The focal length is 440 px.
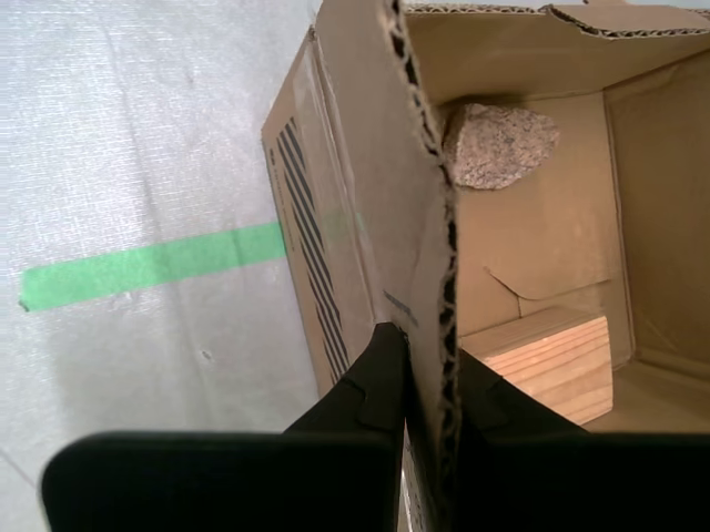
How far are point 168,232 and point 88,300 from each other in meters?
0.047

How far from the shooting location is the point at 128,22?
0.660 feet

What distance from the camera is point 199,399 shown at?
0.219 metres

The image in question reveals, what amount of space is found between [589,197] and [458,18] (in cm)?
19.6

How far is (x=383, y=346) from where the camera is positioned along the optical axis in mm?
89

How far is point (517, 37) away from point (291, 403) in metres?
0.202

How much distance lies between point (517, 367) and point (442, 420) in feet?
0.586

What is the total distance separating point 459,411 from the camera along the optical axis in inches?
2.57

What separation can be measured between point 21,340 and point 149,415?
0.064m

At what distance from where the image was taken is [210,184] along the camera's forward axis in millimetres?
217

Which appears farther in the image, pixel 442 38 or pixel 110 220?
pixel 110 220

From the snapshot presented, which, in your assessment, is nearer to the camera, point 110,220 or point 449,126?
point 110,220

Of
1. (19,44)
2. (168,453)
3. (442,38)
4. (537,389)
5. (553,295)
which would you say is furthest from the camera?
(553,295)

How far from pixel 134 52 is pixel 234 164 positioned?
66mm

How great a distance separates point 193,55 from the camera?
21.2cm

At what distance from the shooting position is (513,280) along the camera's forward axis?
0.903ft

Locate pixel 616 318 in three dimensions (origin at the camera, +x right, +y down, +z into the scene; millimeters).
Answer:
(177, 35, 310)

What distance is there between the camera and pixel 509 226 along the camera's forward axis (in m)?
0.273

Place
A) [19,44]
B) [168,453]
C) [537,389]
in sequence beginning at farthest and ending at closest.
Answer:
[537,389]
[19,44]
[168,453]

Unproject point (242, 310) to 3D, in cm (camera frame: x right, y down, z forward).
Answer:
(-6.4, 2.1, 22.5)

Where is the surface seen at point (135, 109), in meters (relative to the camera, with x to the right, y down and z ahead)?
(-0.108, -0.075, 0.204)

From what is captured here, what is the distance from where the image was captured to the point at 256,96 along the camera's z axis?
0.733ft

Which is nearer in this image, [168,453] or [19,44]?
[168,453]
